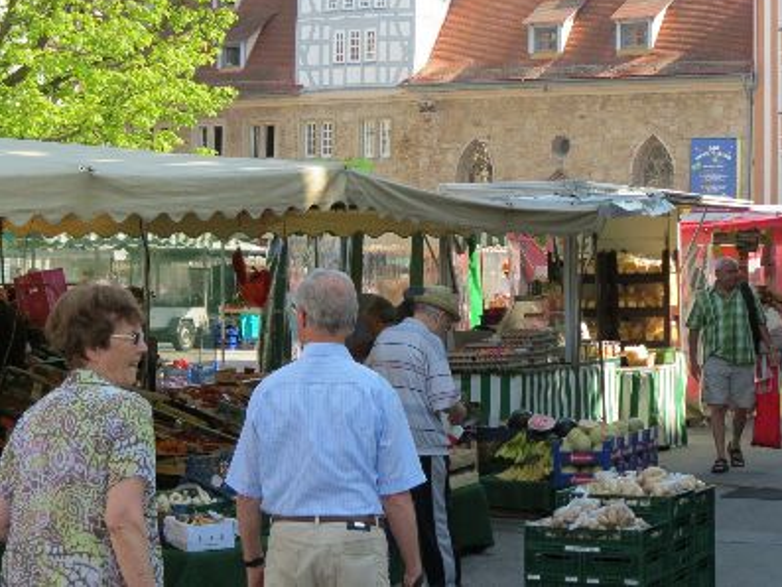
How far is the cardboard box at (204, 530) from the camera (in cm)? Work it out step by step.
Endpoints: (162, 534), (236, 531)
Actual size ≈ 33.6 cm
Apparent size = √((236 − 162)² + (534 − 531)²) = 74 px
Focal length ≈ 1950 px
Distance = focal length × actual size / apparent size = 1950 × 33.6 / 74 = 885.4 cm
